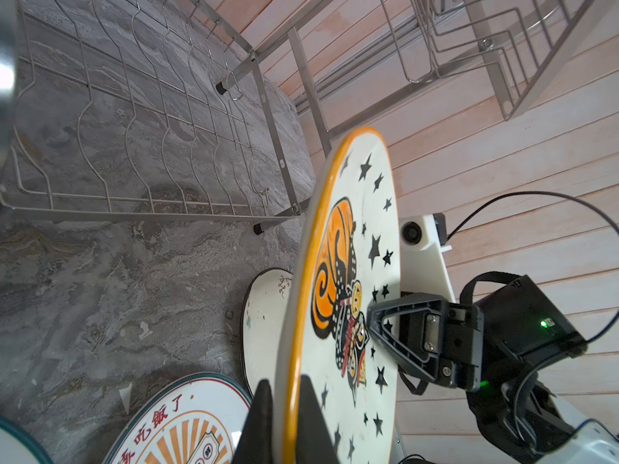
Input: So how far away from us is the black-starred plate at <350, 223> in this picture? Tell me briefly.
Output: In camera coordinates, the black-starred plate at <350, 223> has a depth of 14.5 cm.
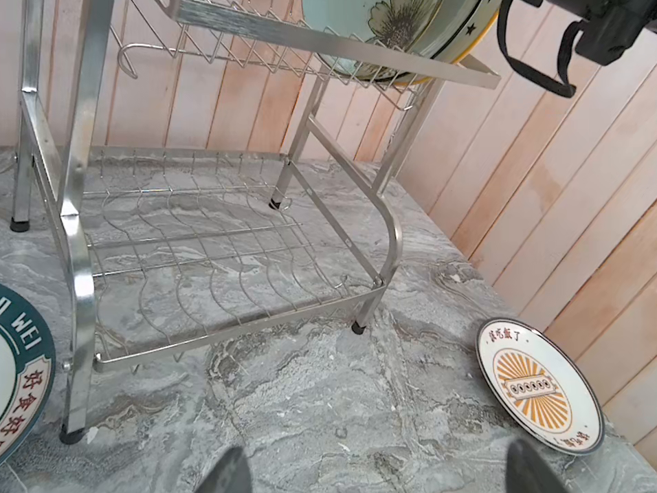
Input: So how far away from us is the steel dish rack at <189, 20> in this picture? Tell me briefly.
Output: In camera coordinates, the steel dish rack at <189, 20> has a depth of 21.6 cm.
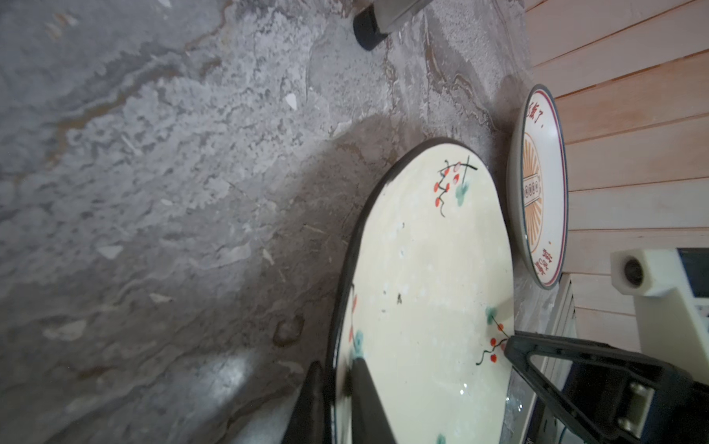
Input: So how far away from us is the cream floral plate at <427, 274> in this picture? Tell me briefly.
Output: In camera coordinates, the cream floral plate at <427, 274> has a depth of 15.4 cm.
